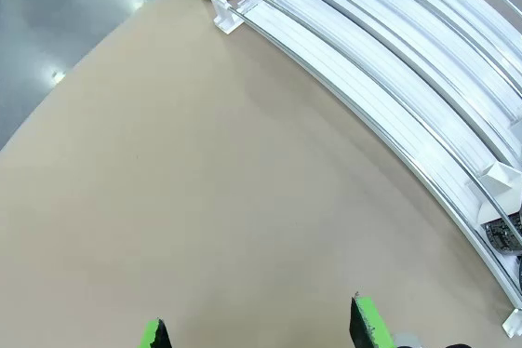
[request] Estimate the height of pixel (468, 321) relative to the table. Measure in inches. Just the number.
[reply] 0.0
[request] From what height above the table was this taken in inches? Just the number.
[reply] 9.8
